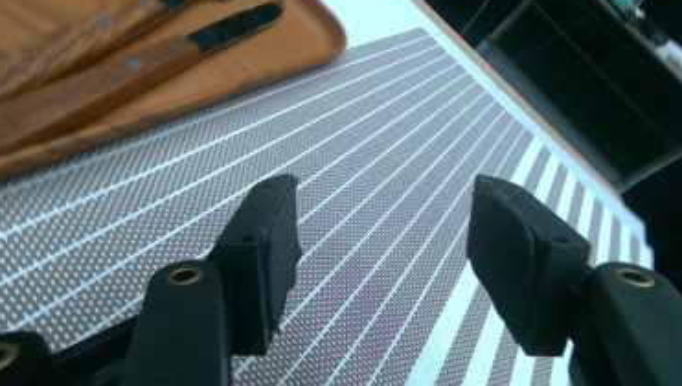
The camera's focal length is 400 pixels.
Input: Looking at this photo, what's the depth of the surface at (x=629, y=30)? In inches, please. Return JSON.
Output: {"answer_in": 38.4}
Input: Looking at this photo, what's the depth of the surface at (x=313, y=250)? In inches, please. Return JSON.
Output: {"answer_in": 6.7}
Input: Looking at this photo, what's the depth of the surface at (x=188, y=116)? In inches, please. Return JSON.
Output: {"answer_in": 7.0}
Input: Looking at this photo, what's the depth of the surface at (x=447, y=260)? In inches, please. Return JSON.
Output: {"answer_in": 8.3}
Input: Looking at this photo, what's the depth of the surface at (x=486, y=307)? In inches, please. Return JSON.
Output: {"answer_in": 8.0}
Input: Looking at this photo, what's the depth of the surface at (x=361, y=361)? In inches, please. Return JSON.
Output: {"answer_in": 6.0}
